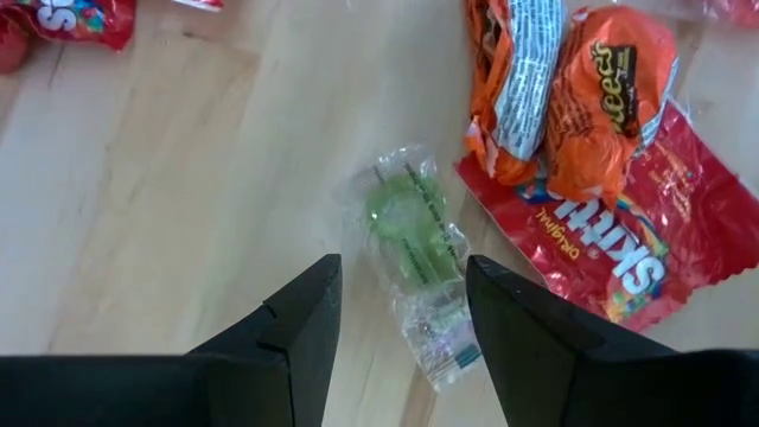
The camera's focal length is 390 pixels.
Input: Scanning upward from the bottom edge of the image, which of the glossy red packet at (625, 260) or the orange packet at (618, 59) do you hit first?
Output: the glossy red packet
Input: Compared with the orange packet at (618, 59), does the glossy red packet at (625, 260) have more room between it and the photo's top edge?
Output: yes
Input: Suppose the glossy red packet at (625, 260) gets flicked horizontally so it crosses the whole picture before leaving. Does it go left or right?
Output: left
